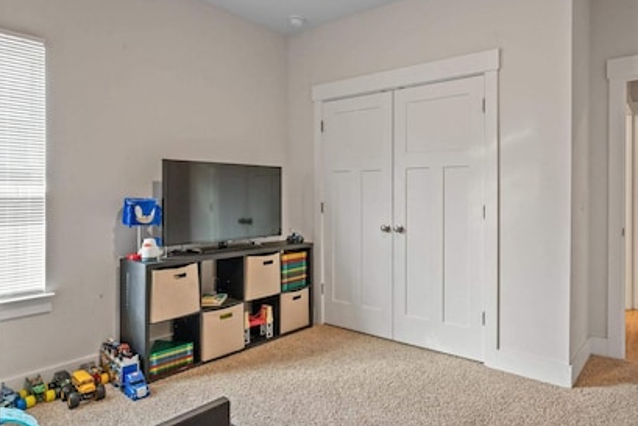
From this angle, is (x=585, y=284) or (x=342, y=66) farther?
(x=342, y=66)

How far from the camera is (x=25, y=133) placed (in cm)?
271

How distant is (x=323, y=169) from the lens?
3.93m

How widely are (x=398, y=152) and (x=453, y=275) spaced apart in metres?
1.01

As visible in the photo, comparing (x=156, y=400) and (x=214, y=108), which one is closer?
(x=156, y=400)

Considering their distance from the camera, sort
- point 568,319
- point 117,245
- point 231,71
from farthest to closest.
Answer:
point 231,71 > point 117,245 > point 568,319

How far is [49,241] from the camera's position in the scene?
283cm

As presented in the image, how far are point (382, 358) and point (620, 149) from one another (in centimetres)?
222

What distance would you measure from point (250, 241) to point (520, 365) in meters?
2.22

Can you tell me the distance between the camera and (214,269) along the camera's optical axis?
3.69m

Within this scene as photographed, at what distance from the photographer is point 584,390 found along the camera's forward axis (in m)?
2.52

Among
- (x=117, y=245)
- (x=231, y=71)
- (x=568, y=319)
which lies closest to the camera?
(x=568, y=319)

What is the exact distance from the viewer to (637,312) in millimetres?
4152

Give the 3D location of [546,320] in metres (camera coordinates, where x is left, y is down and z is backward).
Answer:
(-1.42, 0.66, -2.69)

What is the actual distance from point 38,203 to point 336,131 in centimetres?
213

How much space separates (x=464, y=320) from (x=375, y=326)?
31.5 inches

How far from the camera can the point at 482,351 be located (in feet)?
9.89

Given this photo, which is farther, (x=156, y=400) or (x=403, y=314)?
(x=403, y=314)

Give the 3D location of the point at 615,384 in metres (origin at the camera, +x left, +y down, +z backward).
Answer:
(-1.78, 1.02, -2.57)

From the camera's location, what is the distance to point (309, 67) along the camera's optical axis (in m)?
3.98

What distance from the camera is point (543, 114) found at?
2645 millimetres

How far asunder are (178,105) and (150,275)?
126cm

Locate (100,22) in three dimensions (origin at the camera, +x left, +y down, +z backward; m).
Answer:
(1.38, -1.22, -2.96)
